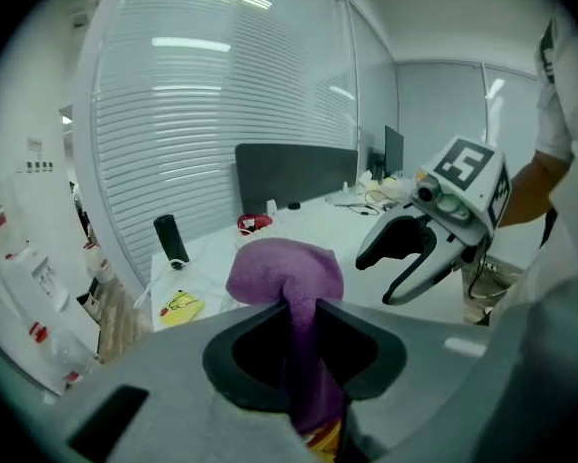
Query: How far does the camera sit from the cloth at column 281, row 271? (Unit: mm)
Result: It's 105 mm away.
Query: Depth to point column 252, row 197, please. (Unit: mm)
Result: I'd estimate 486 mm.
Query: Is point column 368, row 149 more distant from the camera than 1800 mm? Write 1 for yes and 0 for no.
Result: 0
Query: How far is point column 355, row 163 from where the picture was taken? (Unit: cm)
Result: Point column 355, row 163 sits about 86.3 cm away.
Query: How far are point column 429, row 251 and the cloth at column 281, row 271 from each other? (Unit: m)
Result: Approximately 0.146 m.
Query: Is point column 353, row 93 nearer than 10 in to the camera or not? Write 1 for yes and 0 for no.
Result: 0
